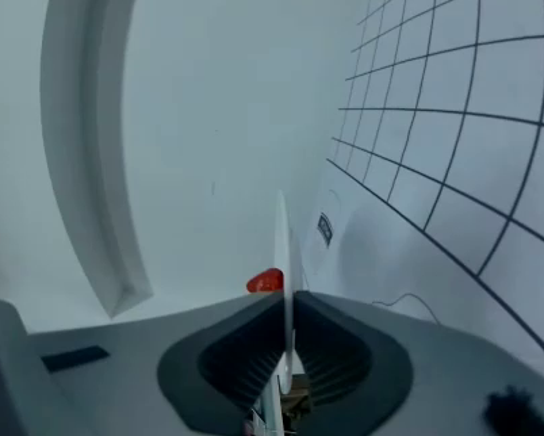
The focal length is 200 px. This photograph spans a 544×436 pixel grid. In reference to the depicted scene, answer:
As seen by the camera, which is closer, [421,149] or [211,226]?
[421,149]

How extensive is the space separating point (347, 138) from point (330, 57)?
0.223m

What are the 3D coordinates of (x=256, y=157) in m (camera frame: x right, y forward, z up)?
(-0.042, 0.512, 0.155)

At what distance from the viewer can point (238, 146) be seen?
1.622ft

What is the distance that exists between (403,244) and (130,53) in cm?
66.2

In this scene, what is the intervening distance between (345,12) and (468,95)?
16.66 inches

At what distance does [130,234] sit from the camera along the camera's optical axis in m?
0.642

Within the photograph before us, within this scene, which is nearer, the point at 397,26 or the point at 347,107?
the point at 397,26

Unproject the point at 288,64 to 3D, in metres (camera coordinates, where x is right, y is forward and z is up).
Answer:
(0.033, 0.385, 0.348)

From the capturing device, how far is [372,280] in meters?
0.241

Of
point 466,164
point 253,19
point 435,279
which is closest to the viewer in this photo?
point 466,164

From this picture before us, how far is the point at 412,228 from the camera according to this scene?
182 millimetres

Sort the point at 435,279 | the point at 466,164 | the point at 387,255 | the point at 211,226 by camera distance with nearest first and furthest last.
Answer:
the point at 466,164 → the point at 435,279 → the point at 387,255 → the point at 211,226

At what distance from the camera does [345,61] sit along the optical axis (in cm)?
36.8

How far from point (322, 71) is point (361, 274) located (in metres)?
0.441

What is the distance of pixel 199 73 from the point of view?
392 mm

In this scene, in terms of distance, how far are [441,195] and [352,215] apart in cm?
16.8

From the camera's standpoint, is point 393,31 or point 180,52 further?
point 180,52

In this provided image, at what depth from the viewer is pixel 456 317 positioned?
0.119 m

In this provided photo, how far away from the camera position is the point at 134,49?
0.344 meters

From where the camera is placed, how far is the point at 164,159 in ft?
1.652

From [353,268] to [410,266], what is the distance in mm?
116

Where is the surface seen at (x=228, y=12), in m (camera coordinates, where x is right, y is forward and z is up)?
(-0.110, 0.315, 0.444)
